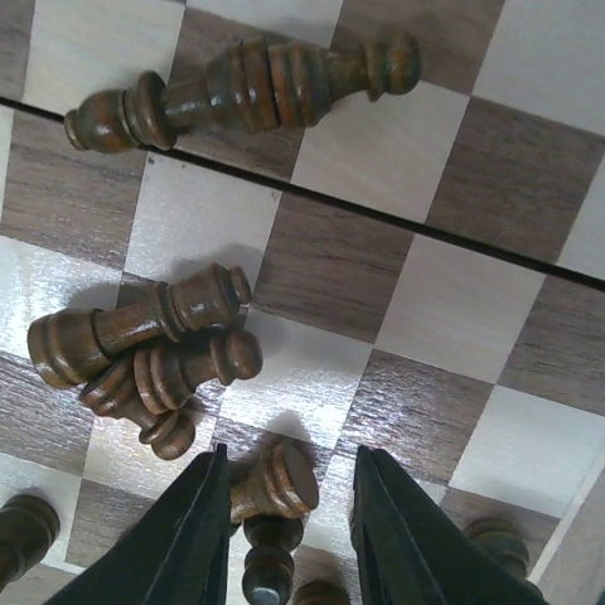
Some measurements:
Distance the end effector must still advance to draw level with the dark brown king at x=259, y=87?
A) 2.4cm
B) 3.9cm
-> A) 2.4cm
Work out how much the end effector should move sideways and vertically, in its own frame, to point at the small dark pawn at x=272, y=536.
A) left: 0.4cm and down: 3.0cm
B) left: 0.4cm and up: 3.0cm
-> A) left: 0.4cm and down: 3.0cm
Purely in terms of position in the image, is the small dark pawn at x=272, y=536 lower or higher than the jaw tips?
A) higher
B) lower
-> B) lower
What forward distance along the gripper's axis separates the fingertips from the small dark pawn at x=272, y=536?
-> 1.0cm
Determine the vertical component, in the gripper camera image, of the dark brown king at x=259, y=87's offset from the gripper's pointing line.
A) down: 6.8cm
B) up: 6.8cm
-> B) up: 6.8cm
